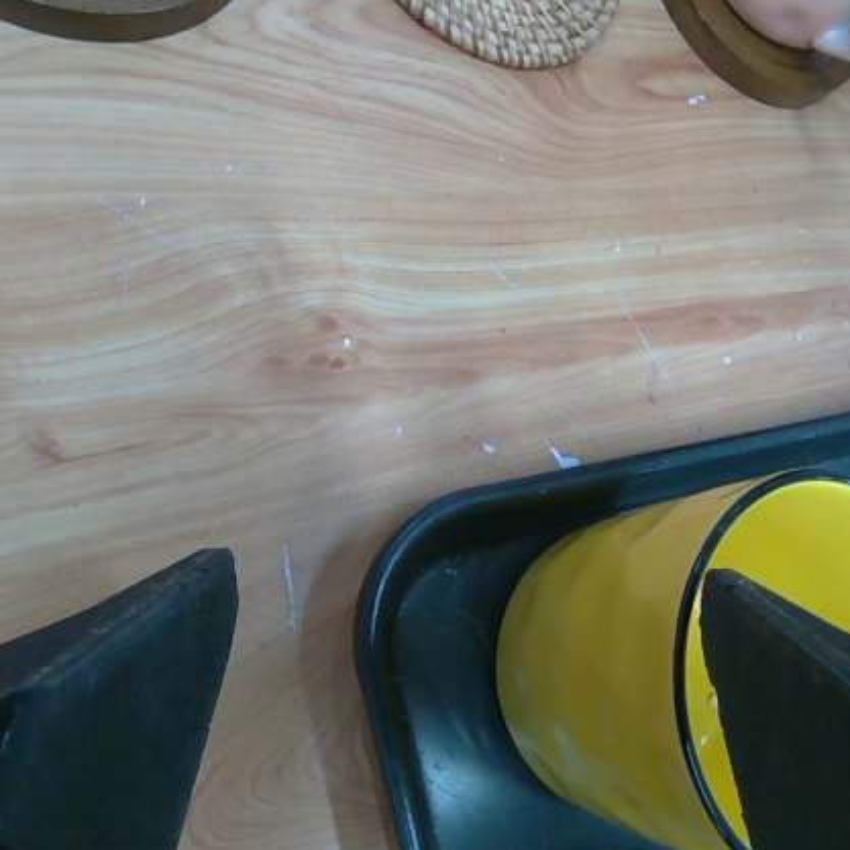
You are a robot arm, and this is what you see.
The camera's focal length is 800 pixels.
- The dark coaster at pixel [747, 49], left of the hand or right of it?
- Right.
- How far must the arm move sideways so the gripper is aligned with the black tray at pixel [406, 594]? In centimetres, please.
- Left by 1.7 centimetres.
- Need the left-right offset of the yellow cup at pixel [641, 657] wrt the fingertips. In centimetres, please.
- Right by 3.6 centimetres.
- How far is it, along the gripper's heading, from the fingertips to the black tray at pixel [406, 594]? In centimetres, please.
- 3.3 centimetres.
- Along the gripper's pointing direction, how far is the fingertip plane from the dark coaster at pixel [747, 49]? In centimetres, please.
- 24.0 centimetres.
